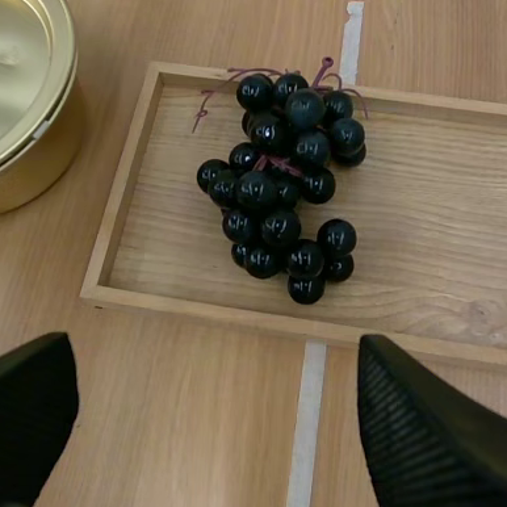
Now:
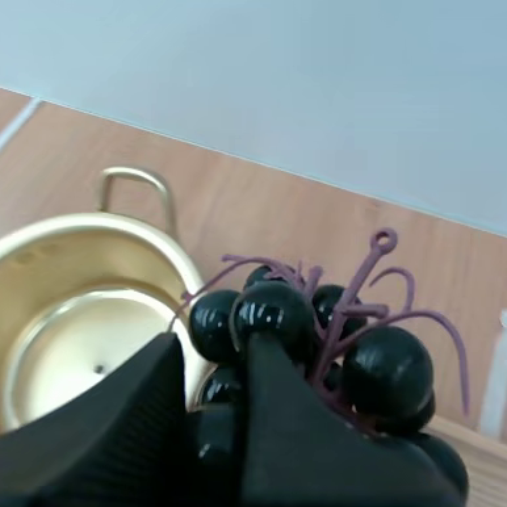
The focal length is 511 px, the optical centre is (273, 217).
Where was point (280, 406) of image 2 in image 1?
on the gripper
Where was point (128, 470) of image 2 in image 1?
on the gripper
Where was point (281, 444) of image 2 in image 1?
on the gripper
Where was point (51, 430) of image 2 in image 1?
on the gripper
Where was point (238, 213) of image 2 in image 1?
out of view
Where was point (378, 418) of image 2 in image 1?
moved
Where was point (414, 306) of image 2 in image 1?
[271, 15]
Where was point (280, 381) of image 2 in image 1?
on the gripper
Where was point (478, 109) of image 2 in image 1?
out of view
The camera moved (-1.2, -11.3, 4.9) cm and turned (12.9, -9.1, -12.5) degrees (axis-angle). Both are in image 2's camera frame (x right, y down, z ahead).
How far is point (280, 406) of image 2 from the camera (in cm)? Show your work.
In image 1: it moves with the camera, so can't triangulate
Estimated depth ≈ 7.9 cm
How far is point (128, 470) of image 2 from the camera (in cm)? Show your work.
In image 1: it moves with the camera, so can't triangulate
Estimated depth ≈ 7.5 cm
